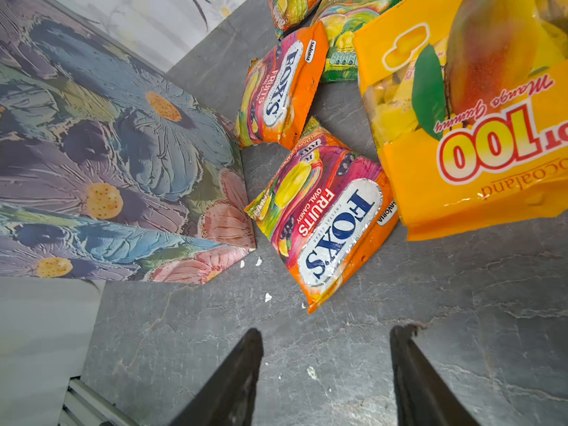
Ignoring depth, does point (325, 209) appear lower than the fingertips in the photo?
No.

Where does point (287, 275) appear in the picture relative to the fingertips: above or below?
Point (287, 275) appears above the fingertips in the picture.

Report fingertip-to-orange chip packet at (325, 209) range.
The fingertips are 4.8 inches from the orange chip packet at (325, 209).

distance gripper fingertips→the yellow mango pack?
The gap is 6.0 inches.

